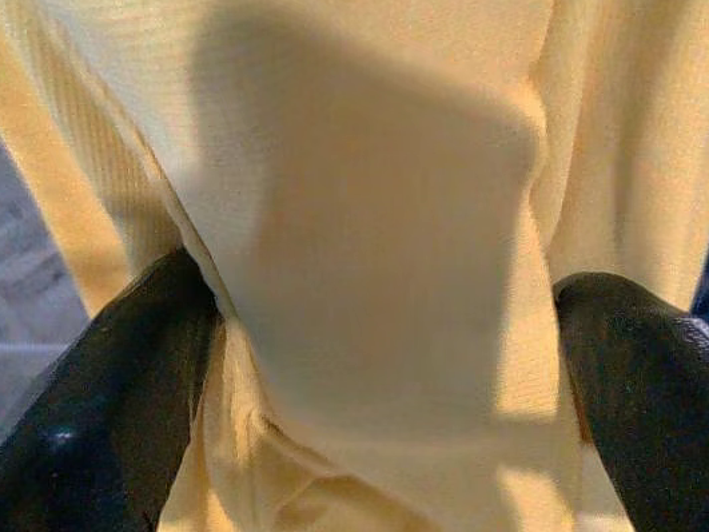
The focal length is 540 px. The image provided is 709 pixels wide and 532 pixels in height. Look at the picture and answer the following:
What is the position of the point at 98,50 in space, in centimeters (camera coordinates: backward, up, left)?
(-6.1, 2.5, 2.9)

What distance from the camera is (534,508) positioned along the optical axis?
4.01 inches

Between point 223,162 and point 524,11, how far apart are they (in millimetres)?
43

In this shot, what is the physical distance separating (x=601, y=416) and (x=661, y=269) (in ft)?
0.094

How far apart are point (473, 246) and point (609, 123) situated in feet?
0.098

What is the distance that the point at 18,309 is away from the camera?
0.982 meters

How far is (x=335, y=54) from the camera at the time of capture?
0.060 meters

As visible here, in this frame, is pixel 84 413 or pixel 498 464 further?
pixel 498 464

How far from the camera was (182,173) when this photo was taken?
0.068m

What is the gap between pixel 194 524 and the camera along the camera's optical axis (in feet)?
0.338

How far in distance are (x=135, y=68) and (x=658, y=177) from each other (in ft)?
0.260

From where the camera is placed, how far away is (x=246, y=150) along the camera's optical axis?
65 mm

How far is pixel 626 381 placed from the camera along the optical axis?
7.8 cm

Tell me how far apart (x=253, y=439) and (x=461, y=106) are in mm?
67

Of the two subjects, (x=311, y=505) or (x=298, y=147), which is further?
(x=311, y=505)

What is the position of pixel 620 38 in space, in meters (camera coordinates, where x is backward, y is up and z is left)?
(-0.079, 0.033, -0.039)

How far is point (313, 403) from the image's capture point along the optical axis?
0.093 meters

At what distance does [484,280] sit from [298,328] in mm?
30

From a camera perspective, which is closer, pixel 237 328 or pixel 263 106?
pixel 263 106

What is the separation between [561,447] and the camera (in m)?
0.096

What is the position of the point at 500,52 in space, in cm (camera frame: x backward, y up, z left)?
(-7.0, 2.8, -1.9)
